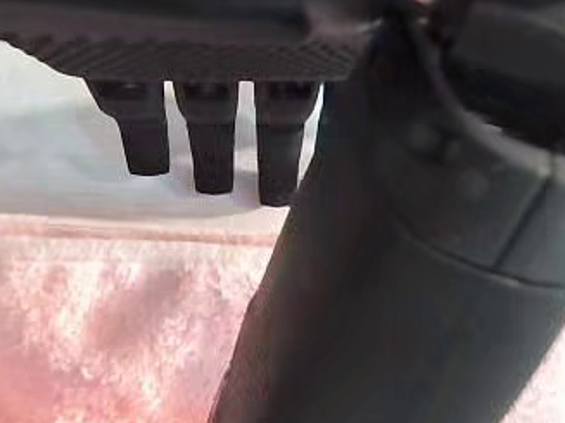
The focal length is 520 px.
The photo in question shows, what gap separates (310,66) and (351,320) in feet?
0.136

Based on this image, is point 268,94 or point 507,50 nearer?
point 507,50

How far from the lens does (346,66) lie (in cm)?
7.9

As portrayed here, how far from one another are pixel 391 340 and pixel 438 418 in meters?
0.014

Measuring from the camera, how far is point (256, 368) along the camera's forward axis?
75mm

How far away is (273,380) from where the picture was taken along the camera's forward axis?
71mm

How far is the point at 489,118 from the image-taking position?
54 millimetres

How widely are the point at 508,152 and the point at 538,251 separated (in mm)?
11

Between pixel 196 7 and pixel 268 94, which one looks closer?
pixel 196 7

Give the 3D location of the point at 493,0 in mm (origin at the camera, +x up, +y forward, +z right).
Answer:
(19, 48, 19)

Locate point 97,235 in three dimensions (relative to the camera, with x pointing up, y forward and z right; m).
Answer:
(-0.008, 0.165, -0.060)

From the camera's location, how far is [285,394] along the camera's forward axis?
70mm

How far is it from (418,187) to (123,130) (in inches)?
4.21

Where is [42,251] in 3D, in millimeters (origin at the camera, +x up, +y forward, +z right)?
(-13, 159, -75)

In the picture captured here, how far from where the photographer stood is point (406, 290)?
0.055 m

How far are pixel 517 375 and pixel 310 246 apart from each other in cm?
2.8

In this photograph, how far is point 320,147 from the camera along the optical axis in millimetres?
63

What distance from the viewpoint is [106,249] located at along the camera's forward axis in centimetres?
16.2

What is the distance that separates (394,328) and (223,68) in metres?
0.050

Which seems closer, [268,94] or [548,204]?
[548,204]

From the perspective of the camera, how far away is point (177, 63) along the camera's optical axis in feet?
0.272
